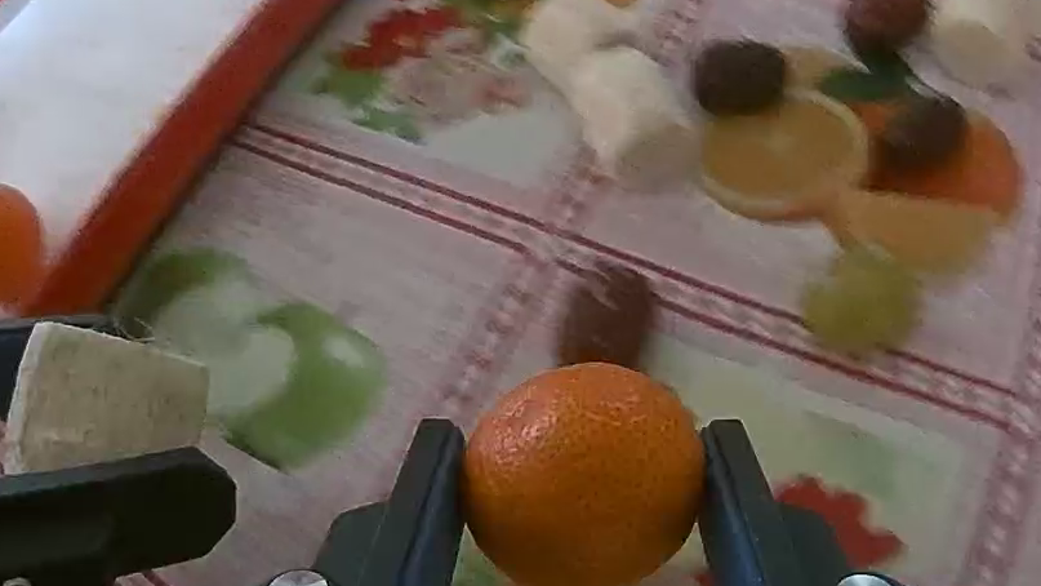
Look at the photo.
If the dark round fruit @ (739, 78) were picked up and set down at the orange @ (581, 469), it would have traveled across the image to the left.
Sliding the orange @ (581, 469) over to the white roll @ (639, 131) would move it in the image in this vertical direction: up.
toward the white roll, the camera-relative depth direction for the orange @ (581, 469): farther
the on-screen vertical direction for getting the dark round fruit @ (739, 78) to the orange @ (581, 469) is down
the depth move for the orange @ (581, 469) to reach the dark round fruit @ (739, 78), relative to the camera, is farther
